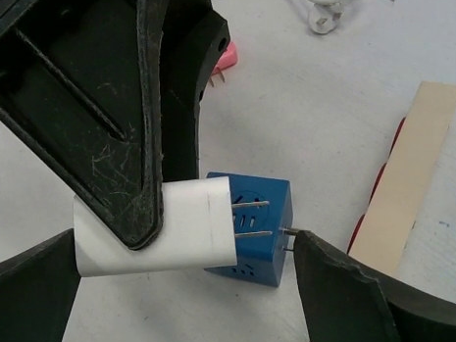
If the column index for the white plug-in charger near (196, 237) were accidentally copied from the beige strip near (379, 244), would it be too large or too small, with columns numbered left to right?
Too large.
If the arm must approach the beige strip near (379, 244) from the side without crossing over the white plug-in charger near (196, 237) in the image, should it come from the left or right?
Right.
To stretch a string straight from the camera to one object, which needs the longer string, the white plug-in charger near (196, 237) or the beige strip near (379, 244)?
The beige strip.
